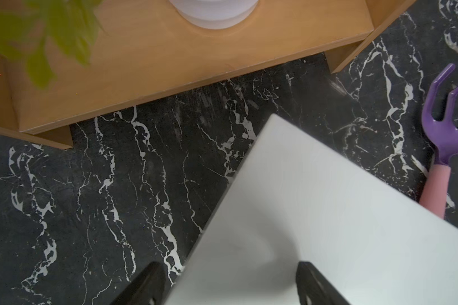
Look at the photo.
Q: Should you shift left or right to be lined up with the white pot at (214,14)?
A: Left, I think.
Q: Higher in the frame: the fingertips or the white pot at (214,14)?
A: In the frame, the white pot at (214,14) appears higher than the fingertips.
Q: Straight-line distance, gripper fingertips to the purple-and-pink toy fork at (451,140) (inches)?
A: Something like 12.8 inches.
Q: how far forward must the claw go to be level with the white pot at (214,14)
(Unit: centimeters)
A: 13.0 centimeters in the pointing direction.
